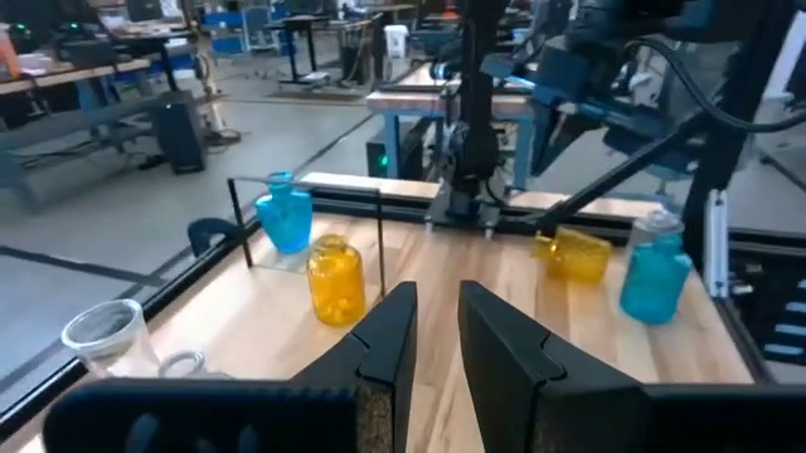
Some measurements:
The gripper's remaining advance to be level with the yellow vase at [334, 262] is 30.3cm.
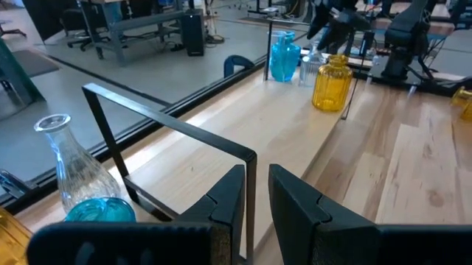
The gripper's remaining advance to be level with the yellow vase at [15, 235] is 8.9cm.
